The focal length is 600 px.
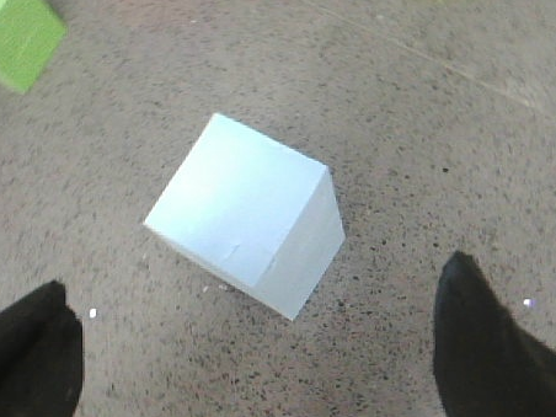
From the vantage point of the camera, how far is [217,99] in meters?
0.41

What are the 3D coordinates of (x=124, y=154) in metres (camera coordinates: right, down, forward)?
(-0.104, -0.037, 0.406)

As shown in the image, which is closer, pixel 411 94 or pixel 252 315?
pixel 252 315

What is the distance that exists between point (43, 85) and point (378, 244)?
265 mm

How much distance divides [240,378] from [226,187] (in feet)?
0.46

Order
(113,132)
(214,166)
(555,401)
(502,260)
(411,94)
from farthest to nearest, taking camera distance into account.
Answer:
(113,132) → (411,94) → (502,260) → (214,166) → (555,401)

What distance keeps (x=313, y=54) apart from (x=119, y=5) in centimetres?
15.4

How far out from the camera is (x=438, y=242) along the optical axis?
1.160 feet

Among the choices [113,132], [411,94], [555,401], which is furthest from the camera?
[113,132]

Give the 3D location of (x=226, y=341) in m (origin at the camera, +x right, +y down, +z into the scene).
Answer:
(-0.030, 0.078, 0.355)

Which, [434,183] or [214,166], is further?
[434,183]

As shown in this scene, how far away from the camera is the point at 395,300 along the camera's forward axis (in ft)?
1.14

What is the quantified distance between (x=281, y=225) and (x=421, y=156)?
0.16 metres

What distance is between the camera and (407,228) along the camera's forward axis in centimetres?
35.9

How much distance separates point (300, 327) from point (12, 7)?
0.912ft

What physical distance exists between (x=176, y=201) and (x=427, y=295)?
164mm

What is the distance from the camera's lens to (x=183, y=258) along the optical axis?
1.231 ft

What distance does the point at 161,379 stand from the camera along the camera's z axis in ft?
1.16

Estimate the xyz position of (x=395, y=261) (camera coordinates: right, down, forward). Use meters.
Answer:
(0.069, 0.031, 0.354)

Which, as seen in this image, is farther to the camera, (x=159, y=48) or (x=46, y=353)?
(x=159, y=48)

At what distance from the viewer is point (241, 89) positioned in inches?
16.07

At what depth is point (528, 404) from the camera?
8.1 centimetres

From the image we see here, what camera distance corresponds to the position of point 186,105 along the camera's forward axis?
41.1 centimetres
